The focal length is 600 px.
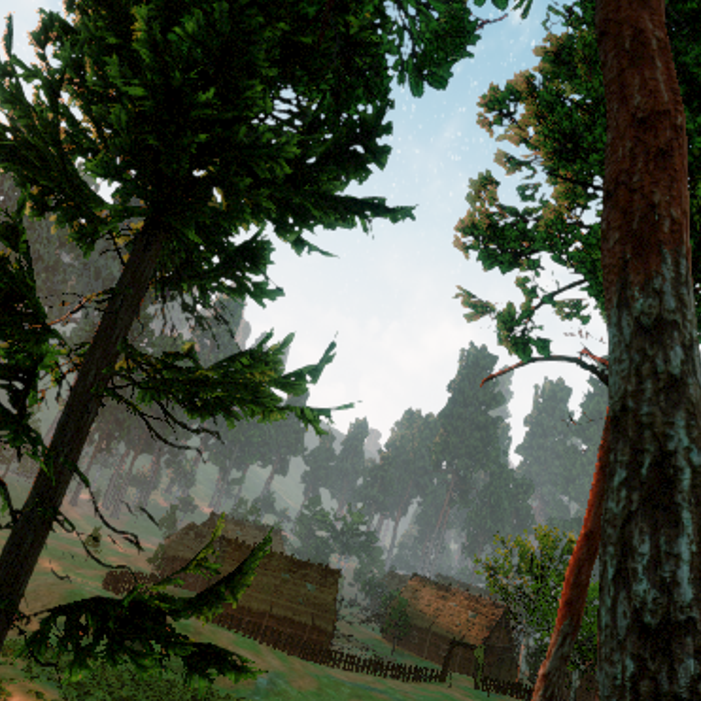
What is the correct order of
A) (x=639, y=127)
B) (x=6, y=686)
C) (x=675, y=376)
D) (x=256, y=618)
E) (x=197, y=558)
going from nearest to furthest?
(x=675, y=376)
(x=639, y=127)
(x=197, y=558)
(x=6, y=686)
(x=256, y=618)

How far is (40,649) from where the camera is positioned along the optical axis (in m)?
10.2

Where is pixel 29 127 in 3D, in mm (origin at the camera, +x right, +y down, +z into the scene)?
(-6823, -4722, 12381)

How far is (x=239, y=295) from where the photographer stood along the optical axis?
14745mm

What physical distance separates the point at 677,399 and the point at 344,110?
897cm

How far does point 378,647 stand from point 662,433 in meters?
72.8

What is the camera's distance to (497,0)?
12.5 metres

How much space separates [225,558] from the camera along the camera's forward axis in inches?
2310

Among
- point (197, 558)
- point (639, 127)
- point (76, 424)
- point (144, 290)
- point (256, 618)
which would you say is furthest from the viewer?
point (256, 618)

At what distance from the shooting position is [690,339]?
564 centimetres

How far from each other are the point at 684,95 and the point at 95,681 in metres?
33.8

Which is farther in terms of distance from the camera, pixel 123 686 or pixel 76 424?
pixel 123 686

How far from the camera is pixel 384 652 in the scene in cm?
6895

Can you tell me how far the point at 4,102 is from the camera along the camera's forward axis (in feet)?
35.2

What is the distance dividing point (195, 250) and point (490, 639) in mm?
65982

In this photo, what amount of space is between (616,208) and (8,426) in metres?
8.49

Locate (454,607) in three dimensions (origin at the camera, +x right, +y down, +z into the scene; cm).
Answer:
(1172, 2954, 7072)

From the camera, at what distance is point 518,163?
70.9 feet

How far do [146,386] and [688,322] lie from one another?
9.77 meters

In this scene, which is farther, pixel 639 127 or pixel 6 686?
pixel 6 686

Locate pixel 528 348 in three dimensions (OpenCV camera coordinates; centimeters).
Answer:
(431, -6, 1510)

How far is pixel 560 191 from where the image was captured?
673 inches

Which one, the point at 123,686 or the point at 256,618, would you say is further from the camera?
the point at 256,618
